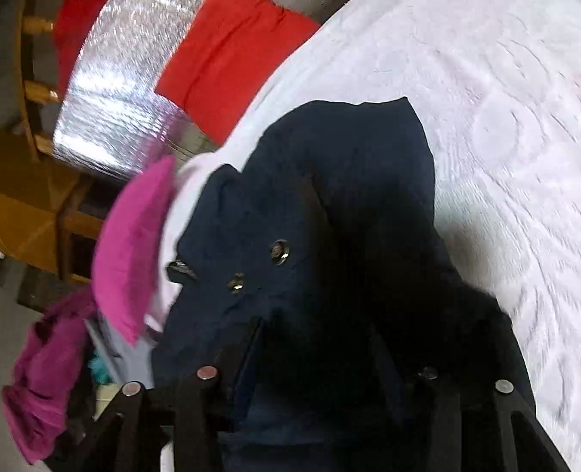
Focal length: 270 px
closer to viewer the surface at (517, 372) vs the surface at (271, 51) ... surface at (517, 372)
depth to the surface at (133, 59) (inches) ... 22
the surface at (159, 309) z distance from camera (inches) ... 22
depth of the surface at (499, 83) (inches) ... 4
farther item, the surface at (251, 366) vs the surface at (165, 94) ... surface at (165, 94)
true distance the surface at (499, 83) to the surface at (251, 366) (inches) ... 8
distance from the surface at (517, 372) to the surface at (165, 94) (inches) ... 35
